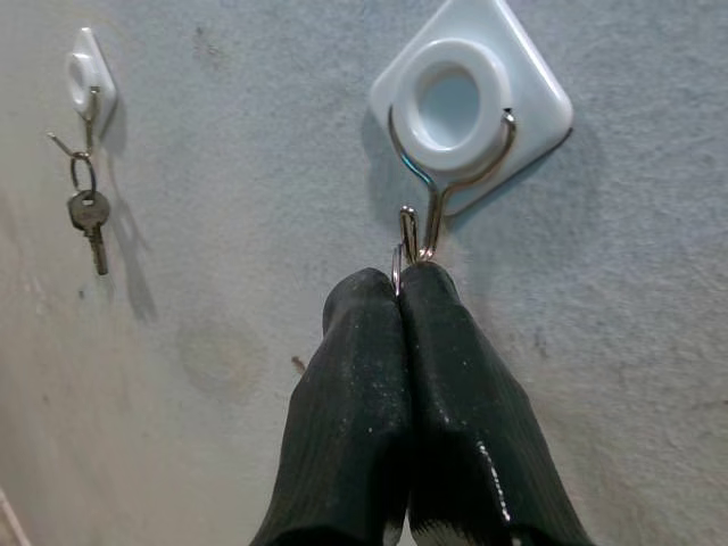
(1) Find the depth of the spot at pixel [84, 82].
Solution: 21.1 cm
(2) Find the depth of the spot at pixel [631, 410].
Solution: 9.5 cm
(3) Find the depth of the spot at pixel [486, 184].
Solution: 10.2 cm
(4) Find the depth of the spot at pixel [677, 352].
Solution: 8.7 cm
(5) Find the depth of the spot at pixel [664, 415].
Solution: 9.1 cm
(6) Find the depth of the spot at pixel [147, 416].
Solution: 26.9 cm
